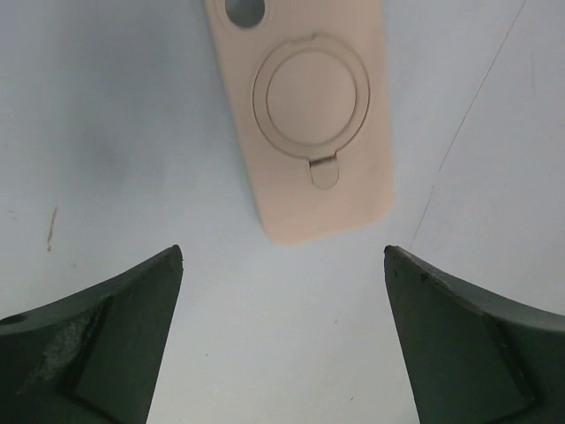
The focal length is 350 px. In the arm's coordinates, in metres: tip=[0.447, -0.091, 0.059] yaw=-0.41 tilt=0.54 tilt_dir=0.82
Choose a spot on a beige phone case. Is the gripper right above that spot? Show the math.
Beige phone case: pixel (305, 75)
Going straight down, the gripper lands at: (267, 220)
Gap right in the image ≈ 0.020 m
Gap up in the image ≈ 0.073 m
Image right, in the arm's axes = (cos(yaw), sin(yaw)) = (cos(-0.41), sin(-0.41)) = (0.917, -0.399)
Image up, in the arm's axes = (-sin(yaw), cos(yaw)) = (0.399, 0.917)
Move = gap right × image right + gap up × image up = 0.020 × (0.917, -0.399) + 0.073 × (0.399, 0.917) = (0.047, 0.059) m
Goal = tip + move = (0.447, -0.091) + (0.047, 0.059) = (0.494, -0.032) m
Distance to move = √(0.047² + 0.059²) = 0.075 m
Lined up (within 0.02 m)? 0.075 ≥ 0.02, so no
